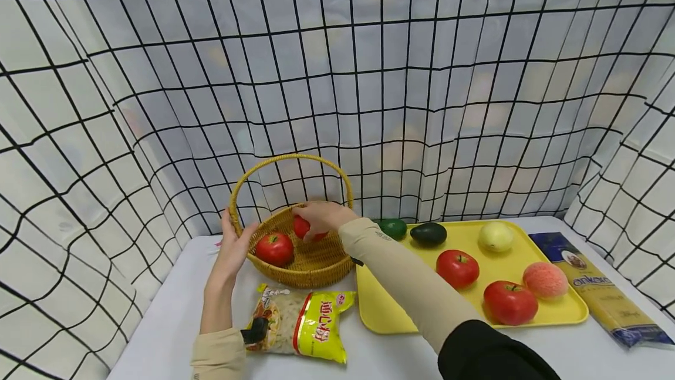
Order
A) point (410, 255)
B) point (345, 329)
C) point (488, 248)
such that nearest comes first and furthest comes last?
point (410, 255), point (345, 329), point (488, 248)

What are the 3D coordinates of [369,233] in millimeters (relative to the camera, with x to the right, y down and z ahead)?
(50, 74, 438)

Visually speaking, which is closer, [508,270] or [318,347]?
[318,347]

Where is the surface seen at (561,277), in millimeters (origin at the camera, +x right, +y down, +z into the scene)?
(421, 182, 528)

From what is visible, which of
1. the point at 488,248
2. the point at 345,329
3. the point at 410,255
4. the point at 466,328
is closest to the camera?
the point at 466,328

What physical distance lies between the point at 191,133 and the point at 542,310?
803 millimetres

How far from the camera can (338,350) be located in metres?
0.47

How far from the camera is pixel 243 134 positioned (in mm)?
637

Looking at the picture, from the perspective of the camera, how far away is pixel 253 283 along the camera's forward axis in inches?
24.82

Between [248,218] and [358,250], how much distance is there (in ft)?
1.46

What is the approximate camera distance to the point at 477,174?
2.325 ft

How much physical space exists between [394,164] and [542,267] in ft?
1.24

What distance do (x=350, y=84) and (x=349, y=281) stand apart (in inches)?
17.84

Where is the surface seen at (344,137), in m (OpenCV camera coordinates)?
(0.016, -0.130, 0.636)

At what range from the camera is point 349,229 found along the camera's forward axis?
0.46 meters

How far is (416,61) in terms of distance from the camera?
0.55 m

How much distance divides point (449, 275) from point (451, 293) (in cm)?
25.1

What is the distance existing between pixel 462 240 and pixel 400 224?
0.492ft

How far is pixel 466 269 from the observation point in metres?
0.56

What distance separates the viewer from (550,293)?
520mm

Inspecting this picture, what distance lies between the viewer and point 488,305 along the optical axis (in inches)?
19.96

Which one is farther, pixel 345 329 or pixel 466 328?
pixel 345 329

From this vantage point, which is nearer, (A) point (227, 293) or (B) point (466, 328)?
(B) point (466, 328)
